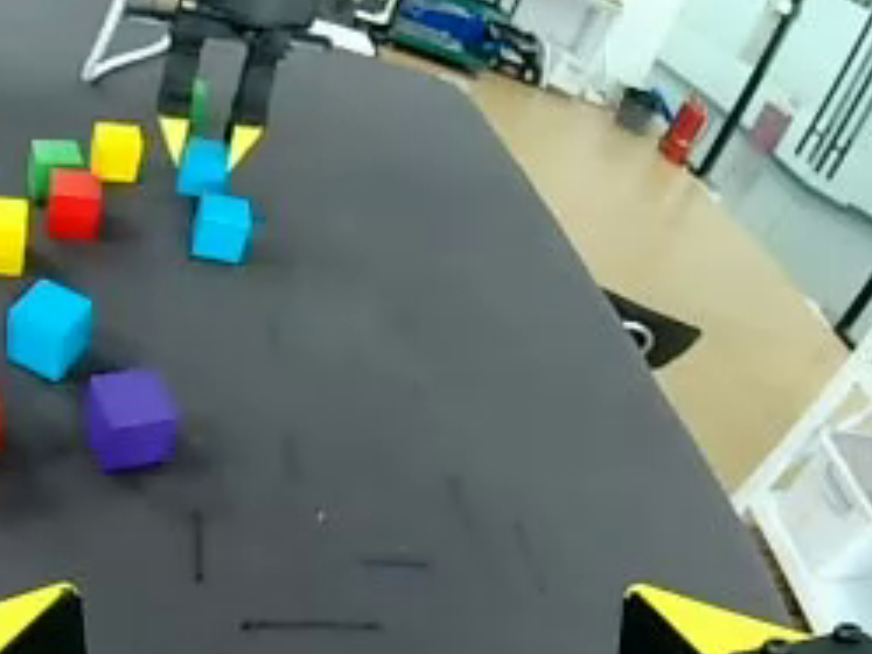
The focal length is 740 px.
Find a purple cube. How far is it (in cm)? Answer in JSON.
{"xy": [127, 407], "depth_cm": 28.7}
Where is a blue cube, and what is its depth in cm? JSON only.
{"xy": [50, 327], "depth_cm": 30.8}
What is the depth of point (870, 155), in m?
3.126
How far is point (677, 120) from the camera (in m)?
4.344
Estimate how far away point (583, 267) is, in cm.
61.4
